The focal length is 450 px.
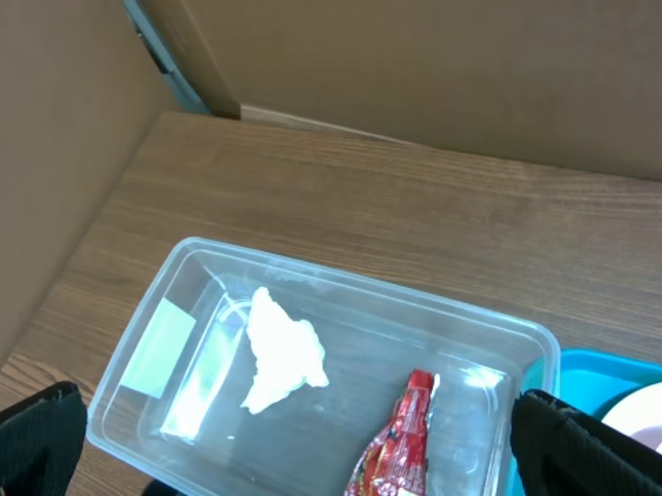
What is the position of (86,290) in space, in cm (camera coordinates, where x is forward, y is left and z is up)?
(52.6, 29.9, -5.2)

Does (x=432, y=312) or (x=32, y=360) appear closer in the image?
(x=432, y=312)

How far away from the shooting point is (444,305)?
0.336 meters

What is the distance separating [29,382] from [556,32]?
2.043 ft

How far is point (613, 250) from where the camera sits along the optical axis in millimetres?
436

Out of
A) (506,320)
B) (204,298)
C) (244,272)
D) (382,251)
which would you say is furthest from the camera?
(382,251)

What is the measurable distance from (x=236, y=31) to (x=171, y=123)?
0.600ft

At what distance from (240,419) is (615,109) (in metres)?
0.441

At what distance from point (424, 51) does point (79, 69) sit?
0.403 m

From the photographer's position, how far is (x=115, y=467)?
417 millimetres

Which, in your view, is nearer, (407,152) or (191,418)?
(191,418)

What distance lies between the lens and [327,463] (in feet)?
1.266

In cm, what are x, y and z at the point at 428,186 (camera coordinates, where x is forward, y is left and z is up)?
(50.8, -10.7, 6.8)

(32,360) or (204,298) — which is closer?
(204,298)

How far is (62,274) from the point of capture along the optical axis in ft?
1.785

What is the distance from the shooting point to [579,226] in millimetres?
453

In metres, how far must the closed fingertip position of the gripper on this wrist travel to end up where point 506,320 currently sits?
0.257

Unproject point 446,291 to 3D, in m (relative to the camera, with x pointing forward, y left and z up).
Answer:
(0.447, -0.112, -0.043)

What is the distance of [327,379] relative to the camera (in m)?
0.395

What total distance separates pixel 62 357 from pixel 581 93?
0.593 meters

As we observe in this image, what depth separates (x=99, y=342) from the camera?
1.598 feet

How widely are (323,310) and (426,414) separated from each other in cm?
13.6

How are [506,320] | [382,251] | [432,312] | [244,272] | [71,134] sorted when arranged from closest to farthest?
[506,320], [432,312], [244,272], [382,251], [71,134]

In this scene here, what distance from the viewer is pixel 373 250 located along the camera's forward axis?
1.585 feet

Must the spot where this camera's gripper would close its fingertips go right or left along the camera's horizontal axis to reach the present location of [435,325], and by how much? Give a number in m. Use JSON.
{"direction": "right", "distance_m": 0.092}

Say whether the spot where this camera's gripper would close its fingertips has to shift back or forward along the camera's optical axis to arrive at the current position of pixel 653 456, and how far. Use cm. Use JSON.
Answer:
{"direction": "back", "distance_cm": 2.6}

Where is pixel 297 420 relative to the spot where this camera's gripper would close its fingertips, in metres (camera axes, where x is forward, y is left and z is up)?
(0.311, 0.024, -0.124)
